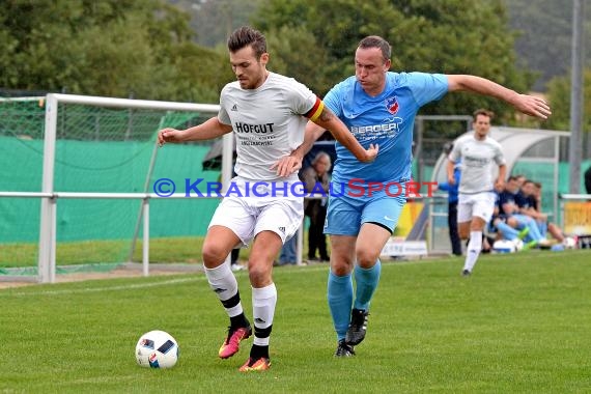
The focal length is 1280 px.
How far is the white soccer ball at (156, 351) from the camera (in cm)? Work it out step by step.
Opposite edges: (134, 349), (178, 349)
True size ≈ 27.9 cm
Apparent size = 178 − 134 = 44 px
Depth = focal length × true size / apparent size = 1280 × 27.9 / 44 = 811.6 cm
